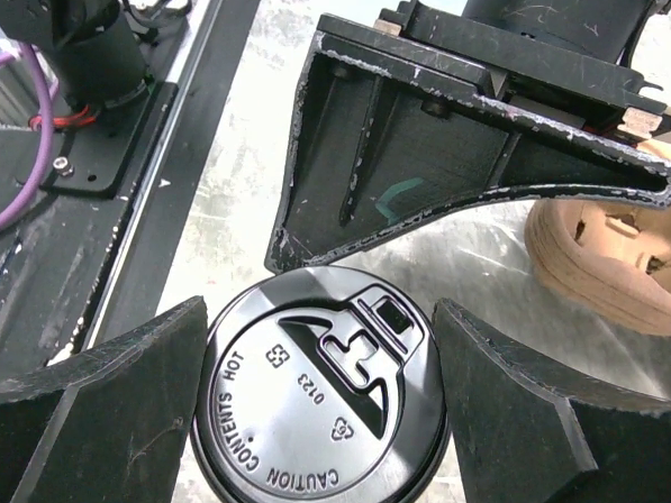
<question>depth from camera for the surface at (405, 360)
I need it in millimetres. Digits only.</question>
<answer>140</answer>
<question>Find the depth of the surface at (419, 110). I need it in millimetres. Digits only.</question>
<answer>126</answer>
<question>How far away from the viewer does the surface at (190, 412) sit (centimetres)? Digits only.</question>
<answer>9.7</answer>
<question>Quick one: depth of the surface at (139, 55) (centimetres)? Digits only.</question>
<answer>33.4</answer>
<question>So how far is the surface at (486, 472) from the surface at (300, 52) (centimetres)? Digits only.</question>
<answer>38.3</answer>
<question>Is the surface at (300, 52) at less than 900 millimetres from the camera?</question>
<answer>Yes.</answer>
